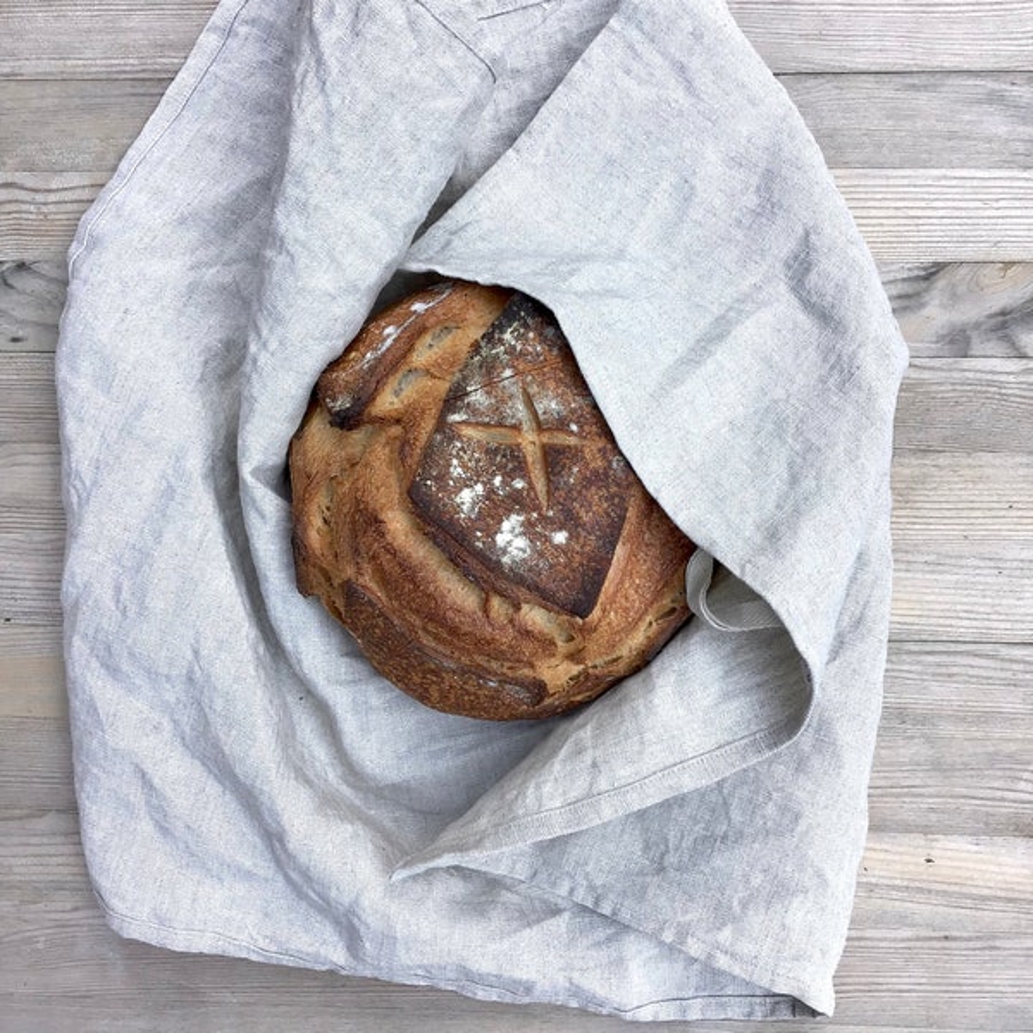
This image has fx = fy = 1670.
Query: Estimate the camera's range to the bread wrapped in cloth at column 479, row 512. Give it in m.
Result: It's 0.867 meters away.
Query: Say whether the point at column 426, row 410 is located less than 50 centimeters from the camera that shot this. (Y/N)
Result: N
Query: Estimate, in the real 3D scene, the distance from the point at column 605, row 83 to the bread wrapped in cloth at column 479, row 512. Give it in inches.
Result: I'd say 9.7 inches.
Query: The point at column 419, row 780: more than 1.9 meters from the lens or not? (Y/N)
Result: N
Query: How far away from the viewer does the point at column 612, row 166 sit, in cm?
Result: Roughly 91.0 centimeters from the viewpoint.
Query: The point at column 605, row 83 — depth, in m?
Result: It's about 0.911 meters away.
